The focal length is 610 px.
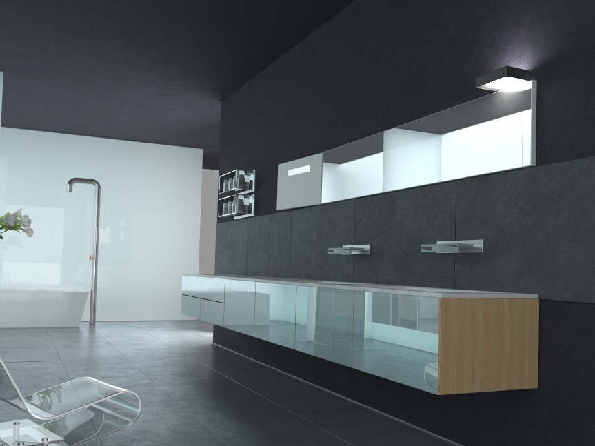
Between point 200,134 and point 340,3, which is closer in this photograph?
point 340,3

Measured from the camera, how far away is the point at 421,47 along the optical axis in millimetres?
4935

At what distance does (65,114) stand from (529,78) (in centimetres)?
892

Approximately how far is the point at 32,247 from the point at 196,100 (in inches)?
192

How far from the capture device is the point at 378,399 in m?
5.17

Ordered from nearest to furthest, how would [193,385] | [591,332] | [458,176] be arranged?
[591,332], [458,176], [193,385]

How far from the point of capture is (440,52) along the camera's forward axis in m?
4.71

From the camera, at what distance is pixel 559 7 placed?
3.71 metres

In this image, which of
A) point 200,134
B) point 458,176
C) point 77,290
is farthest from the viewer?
point 200,134

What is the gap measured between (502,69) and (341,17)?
2.74 meters

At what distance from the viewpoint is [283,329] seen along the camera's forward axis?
523 centimetres

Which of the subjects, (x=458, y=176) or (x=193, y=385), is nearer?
(x=458, y=176)

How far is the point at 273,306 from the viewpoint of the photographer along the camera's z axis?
5.45 metres

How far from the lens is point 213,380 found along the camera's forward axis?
6.30 meters

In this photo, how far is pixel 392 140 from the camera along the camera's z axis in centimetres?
516

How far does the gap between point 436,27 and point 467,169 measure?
4.08 feet

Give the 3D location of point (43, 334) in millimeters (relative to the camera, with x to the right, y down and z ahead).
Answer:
(-4139, 1816, 9814)

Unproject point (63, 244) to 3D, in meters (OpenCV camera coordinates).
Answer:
(-4.70, 0.43, 12.16)

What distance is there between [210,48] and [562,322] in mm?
5317

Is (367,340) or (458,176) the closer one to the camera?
(367,340)

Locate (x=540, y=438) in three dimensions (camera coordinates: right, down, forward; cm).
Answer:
(144, 128, 360)

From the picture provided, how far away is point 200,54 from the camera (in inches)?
298

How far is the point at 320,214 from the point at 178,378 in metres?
2.28
